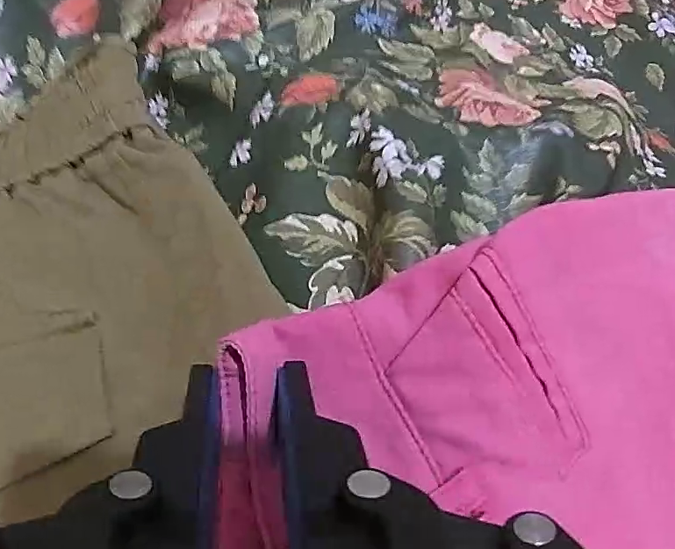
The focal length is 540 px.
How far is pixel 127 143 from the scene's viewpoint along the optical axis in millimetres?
178

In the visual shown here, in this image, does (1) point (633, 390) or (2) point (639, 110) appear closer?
(1) point (633, 390)

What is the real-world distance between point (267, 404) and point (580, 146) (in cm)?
13.5

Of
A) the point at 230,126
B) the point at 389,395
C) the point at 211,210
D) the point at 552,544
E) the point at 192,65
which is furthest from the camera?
the point at 192,65

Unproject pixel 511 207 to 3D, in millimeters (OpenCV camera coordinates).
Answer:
(52, -19, 152)

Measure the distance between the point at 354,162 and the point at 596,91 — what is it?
0.144 metres

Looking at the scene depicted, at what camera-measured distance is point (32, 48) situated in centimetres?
23.0

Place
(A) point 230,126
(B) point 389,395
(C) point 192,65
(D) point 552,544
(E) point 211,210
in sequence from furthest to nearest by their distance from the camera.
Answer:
(C) point 192,65
(A) point 230,126
(E) point 211,210
(B) point 389,395
(D) point 552,544

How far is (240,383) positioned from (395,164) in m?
0.083

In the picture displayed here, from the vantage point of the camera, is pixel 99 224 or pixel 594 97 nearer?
pixel 99 224

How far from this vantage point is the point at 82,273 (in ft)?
0.542

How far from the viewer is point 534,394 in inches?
4.72

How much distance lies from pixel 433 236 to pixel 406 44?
17.0cm

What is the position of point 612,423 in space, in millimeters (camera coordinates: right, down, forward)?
(74, 39, 126)

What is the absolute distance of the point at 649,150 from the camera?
220 millimetres

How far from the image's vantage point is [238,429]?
0.109 m

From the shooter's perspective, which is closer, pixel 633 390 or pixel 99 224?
pixel 633 390

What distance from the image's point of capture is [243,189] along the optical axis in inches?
7.40

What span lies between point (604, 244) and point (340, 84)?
0.368ft

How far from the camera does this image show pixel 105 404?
0.484ft

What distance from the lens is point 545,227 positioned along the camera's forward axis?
5.29 inches

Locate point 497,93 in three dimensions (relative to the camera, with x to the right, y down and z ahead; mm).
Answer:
(78, -83, 237)

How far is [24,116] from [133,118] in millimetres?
64
